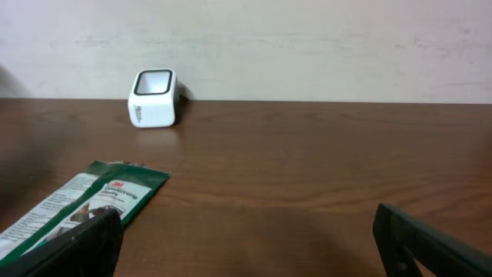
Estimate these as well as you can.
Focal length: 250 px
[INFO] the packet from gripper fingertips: 29 cm
